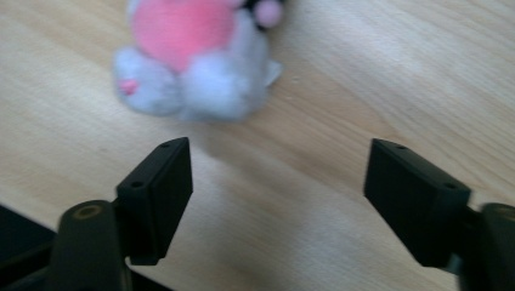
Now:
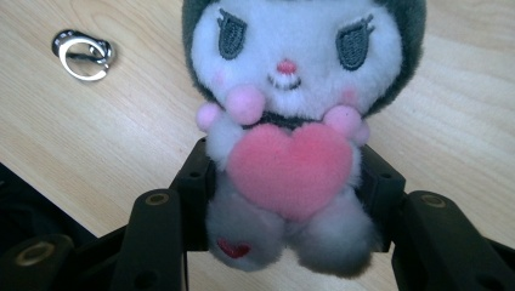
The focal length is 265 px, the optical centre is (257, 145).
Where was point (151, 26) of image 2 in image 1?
out of view
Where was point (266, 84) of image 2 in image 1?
out of view
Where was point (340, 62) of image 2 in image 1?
out of view
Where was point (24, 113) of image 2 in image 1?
out of view
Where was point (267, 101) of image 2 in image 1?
out of view
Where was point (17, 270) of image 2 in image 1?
on the gripper
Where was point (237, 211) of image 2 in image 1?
moved
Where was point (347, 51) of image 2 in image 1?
out of view
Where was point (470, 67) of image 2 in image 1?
out of view
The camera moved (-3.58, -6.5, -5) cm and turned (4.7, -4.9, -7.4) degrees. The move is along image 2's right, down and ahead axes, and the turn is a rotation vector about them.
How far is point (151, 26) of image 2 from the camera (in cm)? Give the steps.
In image 1: out of view, so can't triangulate
Depth ≈ 18.9 cm
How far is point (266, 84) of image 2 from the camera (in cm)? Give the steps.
In image 1: out of view, so can't triangulate
Depth ≈ 7.0 cm
